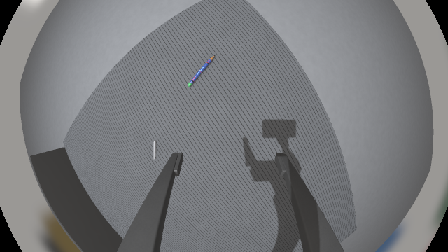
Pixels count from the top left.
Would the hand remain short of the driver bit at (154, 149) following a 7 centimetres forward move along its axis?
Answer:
yes
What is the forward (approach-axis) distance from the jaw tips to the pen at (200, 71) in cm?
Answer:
25.1 centimetres
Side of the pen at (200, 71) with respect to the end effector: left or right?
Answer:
left
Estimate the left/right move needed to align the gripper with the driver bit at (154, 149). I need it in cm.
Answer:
left by 17.3 centimetres
